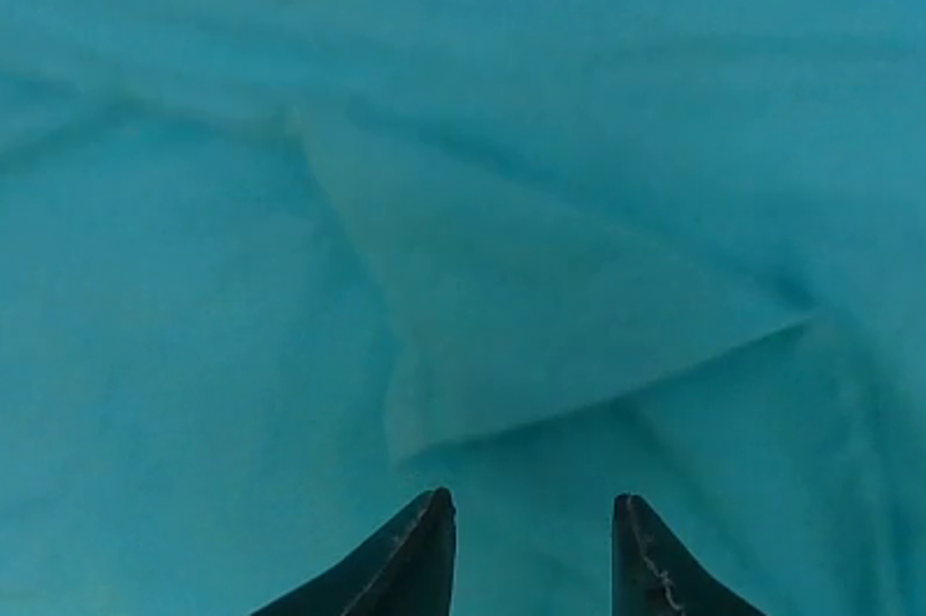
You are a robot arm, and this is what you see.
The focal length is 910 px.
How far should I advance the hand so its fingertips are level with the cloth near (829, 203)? 7.8 cm
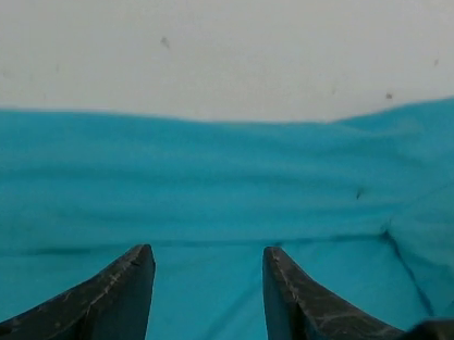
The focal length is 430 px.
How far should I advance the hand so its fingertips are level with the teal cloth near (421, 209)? 14.5 cm
